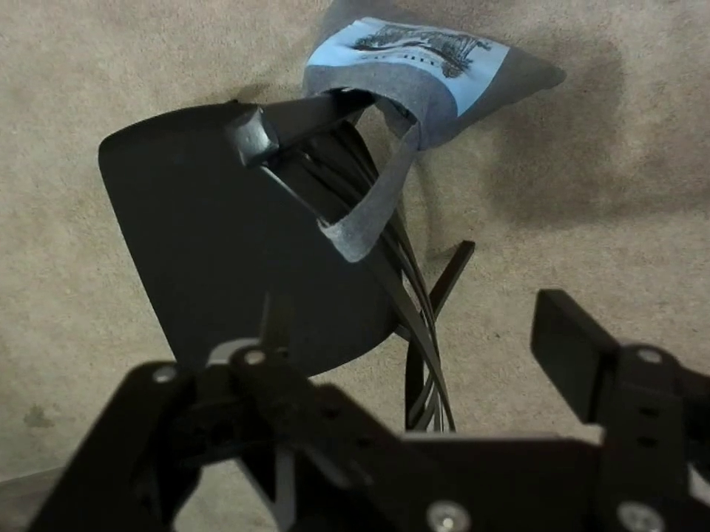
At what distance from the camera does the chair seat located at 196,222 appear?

79.2 cm from the camera.

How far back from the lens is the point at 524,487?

8.7 cm, roughly.

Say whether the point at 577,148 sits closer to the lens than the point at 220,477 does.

yes

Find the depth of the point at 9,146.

Estimated at 141.8 cm.

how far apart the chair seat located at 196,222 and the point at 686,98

Just about 87.1 cm.

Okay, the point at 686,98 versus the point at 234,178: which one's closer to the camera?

The point at 234,178 is closest.

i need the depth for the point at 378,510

I'd say 7.3 cm.

